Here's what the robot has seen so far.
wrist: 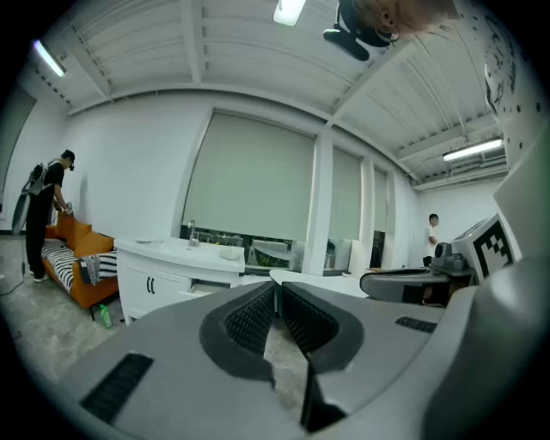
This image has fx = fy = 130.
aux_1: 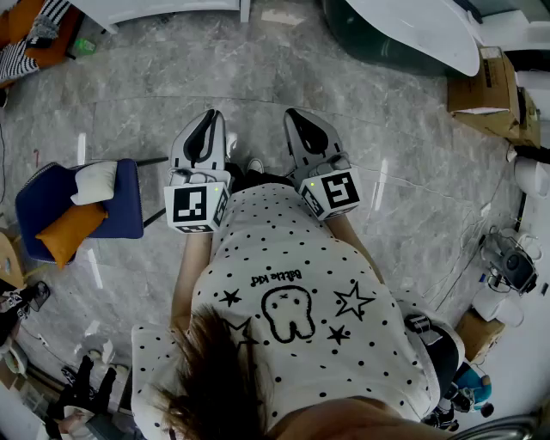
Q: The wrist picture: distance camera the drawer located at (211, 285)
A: 0.84 metres
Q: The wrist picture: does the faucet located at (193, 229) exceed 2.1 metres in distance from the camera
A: no
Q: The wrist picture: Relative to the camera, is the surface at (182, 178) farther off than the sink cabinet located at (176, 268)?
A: yes
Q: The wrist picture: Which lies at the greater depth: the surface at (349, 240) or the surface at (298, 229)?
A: the surface at (349, 240)
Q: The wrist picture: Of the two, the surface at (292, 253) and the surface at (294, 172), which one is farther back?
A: the surface at (292, 253)
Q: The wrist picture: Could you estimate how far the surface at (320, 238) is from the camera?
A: 1.54 metres
